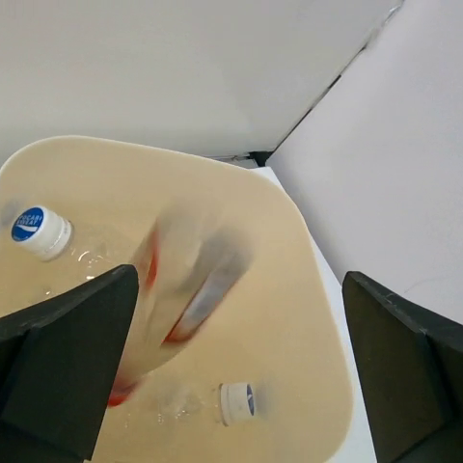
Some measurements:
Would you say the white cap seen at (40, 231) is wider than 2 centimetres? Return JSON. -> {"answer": true}
